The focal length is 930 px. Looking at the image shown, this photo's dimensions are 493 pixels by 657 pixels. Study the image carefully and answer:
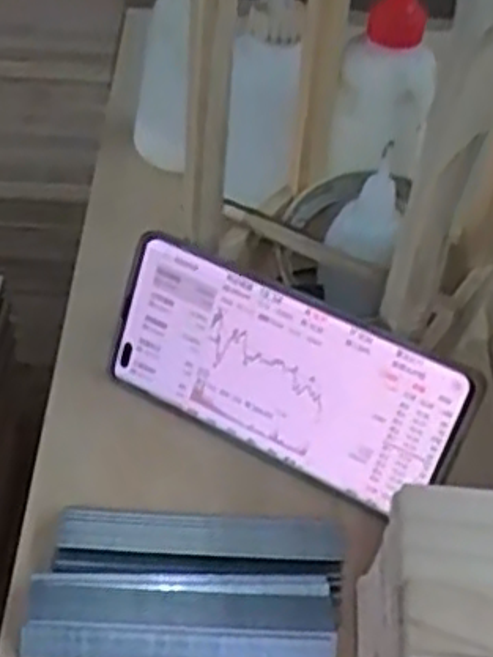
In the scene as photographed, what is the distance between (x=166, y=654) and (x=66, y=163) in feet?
2.899

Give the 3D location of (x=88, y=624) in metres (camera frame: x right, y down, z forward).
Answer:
(-0.060, 0.112, 0.345)

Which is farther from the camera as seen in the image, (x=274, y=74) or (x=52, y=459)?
(x=274, y=74)

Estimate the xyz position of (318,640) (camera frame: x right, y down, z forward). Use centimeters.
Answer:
(2.8, 11.8, 34.4)

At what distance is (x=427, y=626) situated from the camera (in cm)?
28.4

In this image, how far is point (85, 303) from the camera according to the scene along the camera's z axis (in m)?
0.470

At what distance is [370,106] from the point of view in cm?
52.6

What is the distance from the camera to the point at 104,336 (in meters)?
0.450

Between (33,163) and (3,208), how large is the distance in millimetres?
153

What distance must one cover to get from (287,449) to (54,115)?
79.6 cm

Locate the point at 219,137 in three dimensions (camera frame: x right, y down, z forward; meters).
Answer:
(-0.011, -0.078, 0.394)

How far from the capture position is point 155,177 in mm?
585

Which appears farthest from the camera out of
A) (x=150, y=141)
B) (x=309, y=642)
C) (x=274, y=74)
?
(x=150, y=141)

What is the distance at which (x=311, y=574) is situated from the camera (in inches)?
14.27

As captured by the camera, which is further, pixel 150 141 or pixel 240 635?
pixel 150 141

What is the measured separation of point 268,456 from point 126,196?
23.4cm

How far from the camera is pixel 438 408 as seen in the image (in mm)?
376

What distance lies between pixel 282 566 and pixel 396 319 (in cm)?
11.0

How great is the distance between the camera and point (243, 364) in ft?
1.348

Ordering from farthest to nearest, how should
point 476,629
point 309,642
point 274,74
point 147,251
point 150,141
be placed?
point 150,141
point 274,74
point 147,251
point 309,642
point 476,629

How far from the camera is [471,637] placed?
0.284 metres

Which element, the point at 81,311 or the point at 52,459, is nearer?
the point at 52,459
